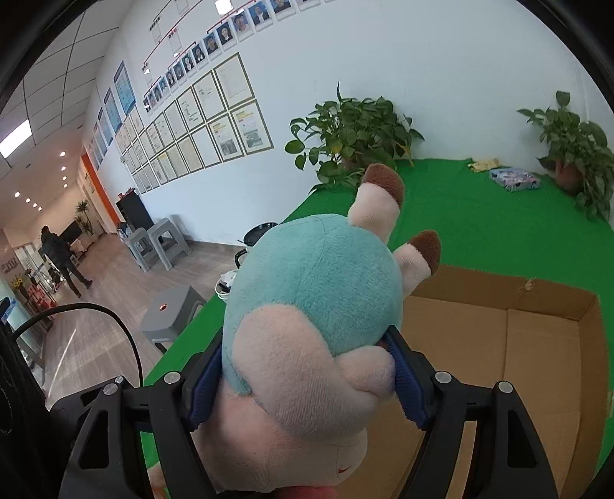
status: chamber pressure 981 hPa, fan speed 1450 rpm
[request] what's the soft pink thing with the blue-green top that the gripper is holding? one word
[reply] Plushie
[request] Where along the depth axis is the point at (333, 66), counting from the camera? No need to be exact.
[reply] 91 centimeters.
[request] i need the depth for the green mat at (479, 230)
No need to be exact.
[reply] 53 centimeters.
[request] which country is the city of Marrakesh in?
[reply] Morocco
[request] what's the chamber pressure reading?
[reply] 981 hPa
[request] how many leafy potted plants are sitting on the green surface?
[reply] Two plants
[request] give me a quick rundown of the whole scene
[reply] A gripper with black and blue fingers is holding a plush toy near an open cardboard box on a green-covered table. Leafy plants and a small packet sit toward the back of the table. Beyond it is a long room with grey stools, framed papers on a white wall, and a person in dark clothes in the distance.
